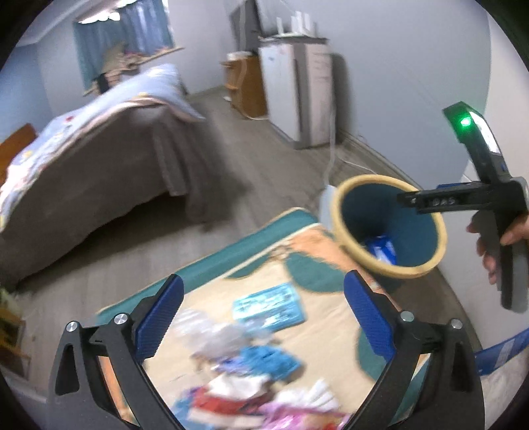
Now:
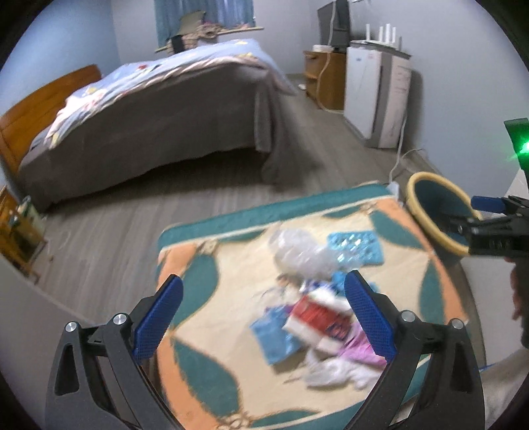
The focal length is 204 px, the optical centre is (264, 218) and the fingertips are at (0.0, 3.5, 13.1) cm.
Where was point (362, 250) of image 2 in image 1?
[276, 311]
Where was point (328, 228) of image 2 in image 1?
[234, 292]
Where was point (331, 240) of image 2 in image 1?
[237, 308]
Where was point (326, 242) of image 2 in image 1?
[231, 313]
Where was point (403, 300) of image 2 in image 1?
[336, 358]
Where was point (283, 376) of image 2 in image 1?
out of view
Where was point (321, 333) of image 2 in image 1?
[233, 415]
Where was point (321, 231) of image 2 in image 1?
[228, 296]
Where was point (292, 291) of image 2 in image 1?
[206, 369]
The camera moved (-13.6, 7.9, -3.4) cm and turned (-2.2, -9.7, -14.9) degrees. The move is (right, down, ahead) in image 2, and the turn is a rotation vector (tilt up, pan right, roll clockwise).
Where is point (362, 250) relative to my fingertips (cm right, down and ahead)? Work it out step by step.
In image 1: (276, 311)
Lens distortion: too large to triangulate
Depth by eye ≈ 31.2 cm
Right of the camera ≈ 16.5 cm
Down from the camera ≈ 5.3 cm
Offset = (right, down, depth) - fingertips = (16.5, 5.3, 31.2) - (0.0, 3.5, 13.1) = (16.5, 1.8, 18.1) cm
Is that point where the fingertips would close? no
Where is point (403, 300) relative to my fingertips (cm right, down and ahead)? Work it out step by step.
In image 1: (336, 358)
Lens distortion: too large to triangulate
Depth by eye ≈ 24.6 cm
Right of the camera ≈ 21.8 cm
Down from the camera ≈ 12.8 cm
Offset = (right, down, depth) - fingertips = (21.8, 12.8, 24.6) - (0.0, 3.5, 13.1) = (21.8, 9.3, 11.5) cm
Is that point where the fingertips would close? no
